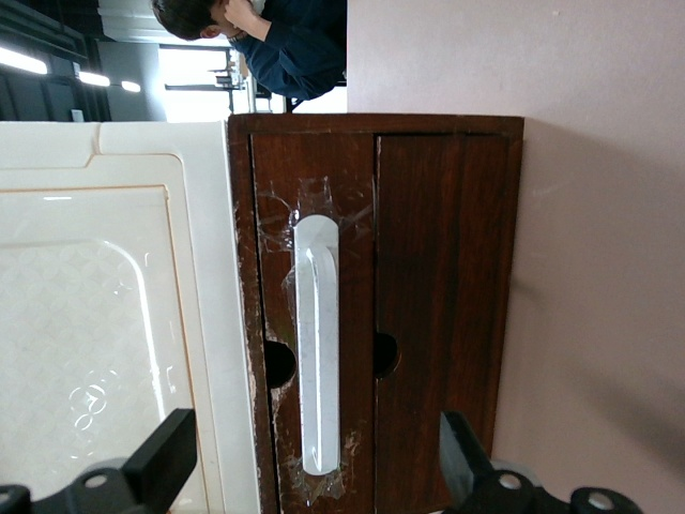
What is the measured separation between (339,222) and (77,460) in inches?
9.92

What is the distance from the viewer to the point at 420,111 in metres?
0.461

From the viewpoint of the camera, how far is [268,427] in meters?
0.314

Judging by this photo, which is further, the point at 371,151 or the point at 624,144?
the point at 371,151

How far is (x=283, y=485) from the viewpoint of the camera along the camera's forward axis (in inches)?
13.09

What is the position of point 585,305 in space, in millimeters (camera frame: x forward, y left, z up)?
(261, -151, -27)

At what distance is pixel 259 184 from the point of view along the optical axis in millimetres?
262

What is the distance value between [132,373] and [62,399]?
0.156 ft

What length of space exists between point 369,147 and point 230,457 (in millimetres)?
256

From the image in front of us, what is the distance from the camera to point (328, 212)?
0.914 ft

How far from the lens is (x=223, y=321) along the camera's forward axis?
29.0 centimetres

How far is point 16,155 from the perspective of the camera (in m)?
0.231

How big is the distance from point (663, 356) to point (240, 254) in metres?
0.247

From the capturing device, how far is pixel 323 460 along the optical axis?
29.4 centimetres

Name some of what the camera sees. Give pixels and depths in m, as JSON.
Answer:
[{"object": "white handle", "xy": [318, 343], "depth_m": 0.267}]

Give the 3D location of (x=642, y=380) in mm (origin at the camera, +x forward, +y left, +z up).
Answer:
(227, -163, -65)

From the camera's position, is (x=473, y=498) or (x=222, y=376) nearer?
(x=473, y=498)

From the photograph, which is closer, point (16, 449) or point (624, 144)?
point (624, 144)
